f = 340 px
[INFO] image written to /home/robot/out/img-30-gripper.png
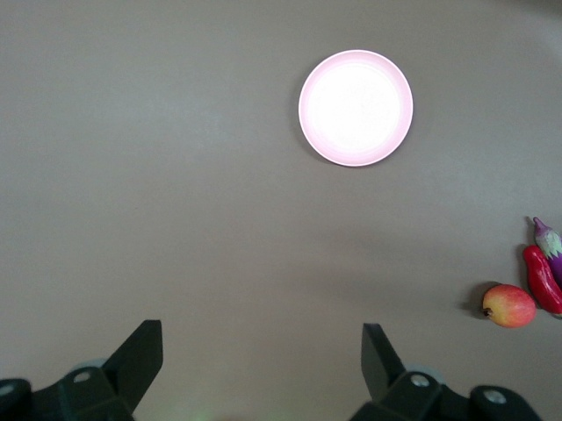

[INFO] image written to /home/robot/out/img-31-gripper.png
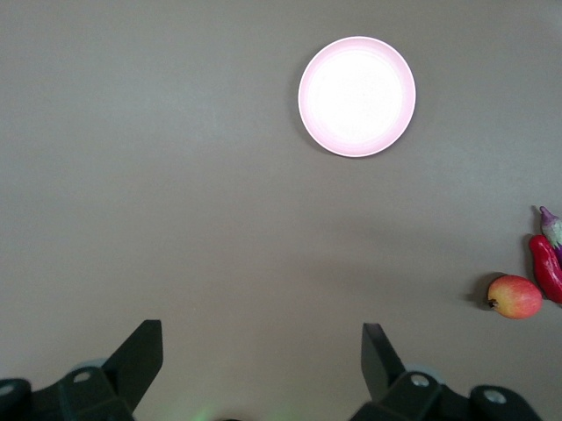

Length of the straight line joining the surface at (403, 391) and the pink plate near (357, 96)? ~56.8 cm
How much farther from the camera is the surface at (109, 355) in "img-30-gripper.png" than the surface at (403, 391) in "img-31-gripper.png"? 58.8 cm
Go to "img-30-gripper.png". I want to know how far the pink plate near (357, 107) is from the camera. ~61.3 cm
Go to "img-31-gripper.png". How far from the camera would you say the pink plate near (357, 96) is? ~59.7 cm
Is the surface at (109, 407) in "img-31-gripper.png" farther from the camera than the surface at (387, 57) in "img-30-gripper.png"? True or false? false
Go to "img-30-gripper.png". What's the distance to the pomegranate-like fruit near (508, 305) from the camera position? ~59.6 cm
